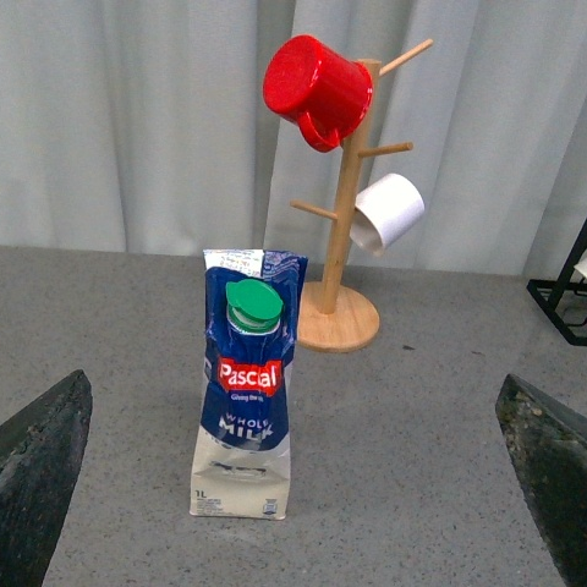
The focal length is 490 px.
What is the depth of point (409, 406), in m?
0.487
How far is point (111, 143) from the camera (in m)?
0.628
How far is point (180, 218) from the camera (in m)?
0.689
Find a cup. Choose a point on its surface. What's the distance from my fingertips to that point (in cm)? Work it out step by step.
Where the fingertips would meet: pixel (295, 390), depth ≈ 10.2 cm
Cup: pixel (314, 88), depth ≈ 38.8 cm
Ahead = object depth − fingertip depth = 38.8 − 10.2 = 28.6 cm
Right of the fingertips ≈ 4.5 cm
Down from the fingertips ≈ -18.8 cm
Distance = √(ahead² + right² + down²) = √(28.6² + 4.5² + (-18.8)²) = 34.5 cm
